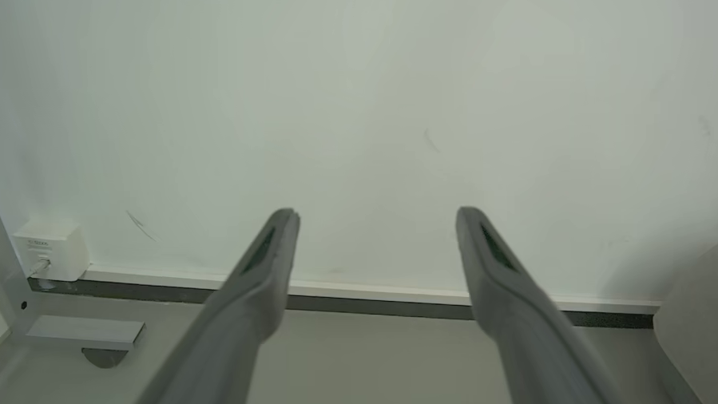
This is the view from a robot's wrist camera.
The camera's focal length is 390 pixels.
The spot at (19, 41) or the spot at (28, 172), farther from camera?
The spot at (28, 172)

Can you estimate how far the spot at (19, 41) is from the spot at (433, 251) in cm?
70.3 cm

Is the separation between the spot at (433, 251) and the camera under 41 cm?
Nope

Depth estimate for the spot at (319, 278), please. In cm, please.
73.2 cm

